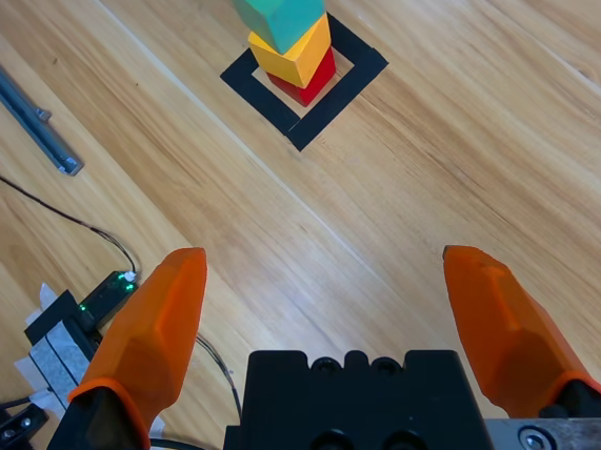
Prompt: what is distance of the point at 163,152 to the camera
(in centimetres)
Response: 36.4 centimetres

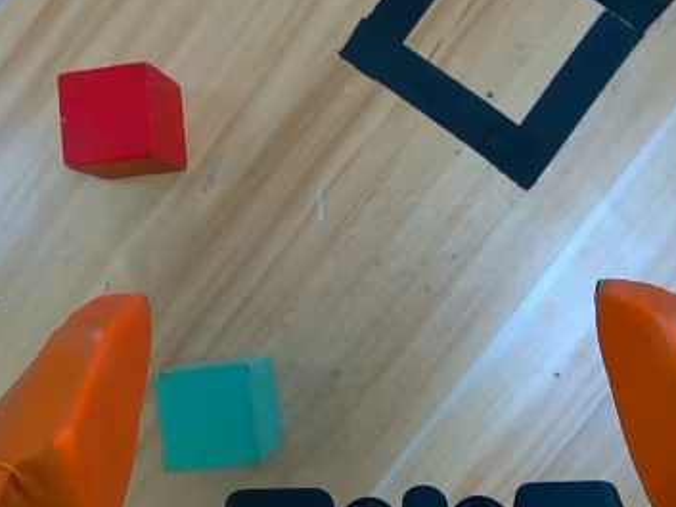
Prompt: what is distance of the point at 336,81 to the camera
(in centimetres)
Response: 33.8 centimetres

